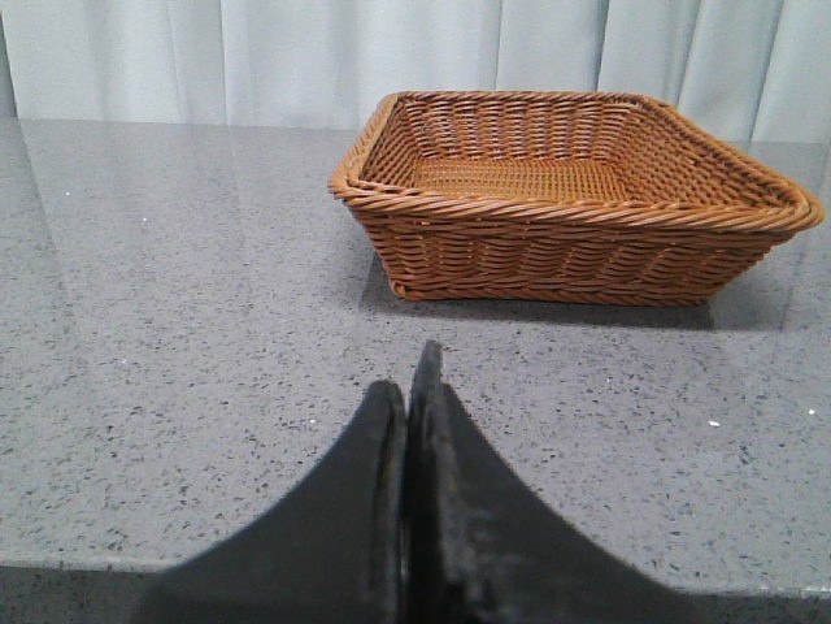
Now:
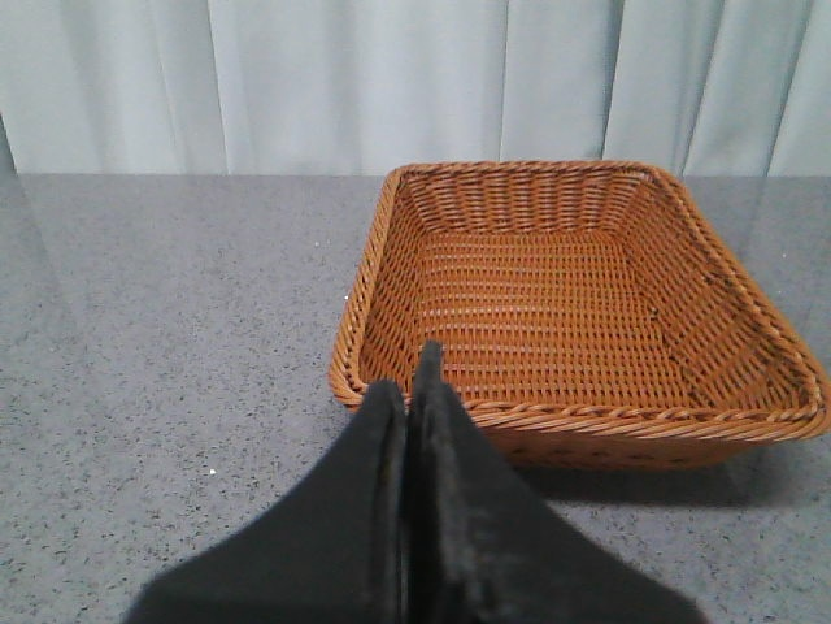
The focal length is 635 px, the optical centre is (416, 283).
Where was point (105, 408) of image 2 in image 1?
[99, 258]
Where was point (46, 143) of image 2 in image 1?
[51, 89]
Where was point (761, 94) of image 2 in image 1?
[744, 59]
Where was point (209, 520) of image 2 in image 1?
[201, 327]
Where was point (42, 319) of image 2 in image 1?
[38, 203]
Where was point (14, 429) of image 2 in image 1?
[5, 268]
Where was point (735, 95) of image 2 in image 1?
[719, 59]
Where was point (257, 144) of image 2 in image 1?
[258, 96]
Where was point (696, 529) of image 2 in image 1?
[687, 342]
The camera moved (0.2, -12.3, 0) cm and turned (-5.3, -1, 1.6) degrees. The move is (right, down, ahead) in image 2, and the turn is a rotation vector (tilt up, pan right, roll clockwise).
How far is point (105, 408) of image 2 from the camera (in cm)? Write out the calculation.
Match in image 1: (99, 258)
Lens distortion: small
Corrected for the turn = (99, 258) rotated by (5.3, 1, -1.6) degrees = (109, 208)
Parallax in y = 208 - 408 = -200 px
Pixels from centre = 208 - 283 = -75 px
Depth = (focal length * move down - pixels from centre * move ahead) / parallax = (635 * (-12.3) - (-75) * 0) / (-200) = (-7810.5 - 0) / (-200) = -7810.5 / (-200) = 39.1 cm
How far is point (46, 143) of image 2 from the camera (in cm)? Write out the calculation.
Match in image 1: (51, 89)
Lens distortion: small
Corrected for the turn = (51, 89) rotated by (5.3, 1, -1.6) degrees = (48, 36)
Parallax in y = 36 - 143 = -107 px
Pixels from centre = 36 - 283 = -247 px
Depth = (focal length * move down - pixels from centre * move ahead) / parallax = (635 * (-12.3) - (-247) * 0) / (-107) = (-7810.5 - 0) / (-107) = -7810.5 / (-107) = 73.0 cm
